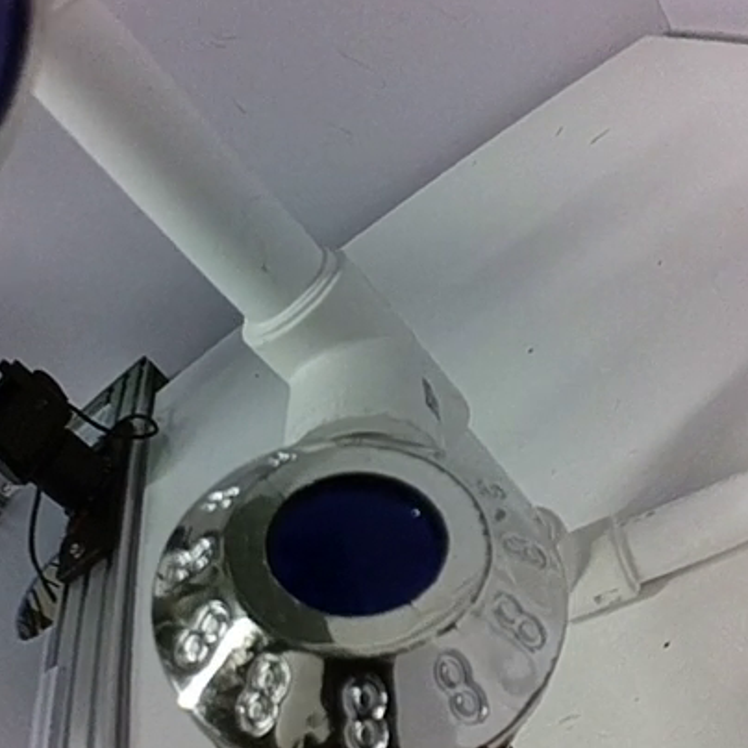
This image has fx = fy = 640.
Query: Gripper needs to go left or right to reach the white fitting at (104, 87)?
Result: left
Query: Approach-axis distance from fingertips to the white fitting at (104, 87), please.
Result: around 3 inches
